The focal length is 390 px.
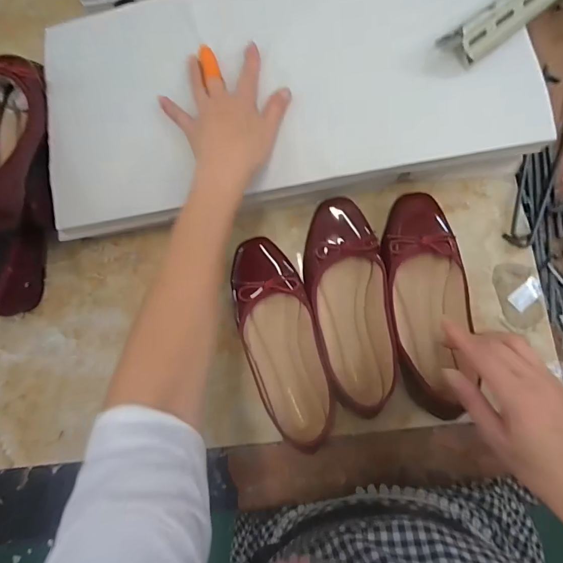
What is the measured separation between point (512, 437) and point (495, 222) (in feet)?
0.85

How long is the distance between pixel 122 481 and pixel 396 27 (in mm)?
504

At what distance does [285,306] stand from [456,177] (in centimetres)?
25.9

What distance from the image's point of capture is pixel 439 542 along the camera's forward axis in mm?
297

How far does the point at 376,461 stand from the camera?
44.8 cm

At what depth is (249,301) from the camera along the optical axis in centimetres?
46.3

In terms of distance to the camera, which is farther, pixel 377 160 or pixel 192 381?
pixel 377 160

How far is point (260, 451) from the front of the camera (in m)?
0.47

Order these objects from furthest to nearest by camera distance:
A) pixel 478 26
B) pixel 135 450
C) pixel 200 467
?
pixel 478 26 > pixel 200 467 > pixel 135 450

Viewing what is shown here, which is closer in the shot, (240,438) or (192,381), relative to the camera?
(192,381)

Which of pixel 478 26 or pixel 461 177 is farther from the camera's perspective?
pixel 461 177

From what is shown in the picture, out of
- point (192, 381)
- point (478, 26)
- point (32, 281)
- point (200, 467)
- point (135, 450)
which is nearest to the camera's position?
point (135, 450)

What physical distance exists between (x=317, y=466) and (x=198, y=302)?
0.26m

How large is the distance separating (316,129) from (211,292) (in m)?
0.23

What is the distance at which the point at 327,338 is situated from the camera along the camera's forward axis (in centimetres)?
45.8

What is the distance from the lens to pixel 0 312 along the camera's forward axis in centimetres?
48.0

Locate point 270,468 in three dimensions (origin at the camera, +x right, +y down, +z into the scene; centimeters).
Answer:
(-1.3, 22.0, 46.5)

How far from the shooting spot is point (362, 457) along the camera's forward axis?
0.45 m

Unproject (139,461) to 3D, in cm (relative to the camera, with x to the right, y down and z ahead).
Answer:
(-9.0, 11.4, 25.0)

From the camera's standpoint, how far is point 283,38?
44.6cm

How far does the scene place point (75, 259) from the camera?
522 millimetres

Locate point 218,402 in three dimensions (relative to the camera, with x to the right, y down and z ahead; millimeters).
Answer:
(-75, 146, 474)

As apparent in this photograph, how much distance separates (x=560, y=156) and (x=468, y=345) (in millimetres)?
310
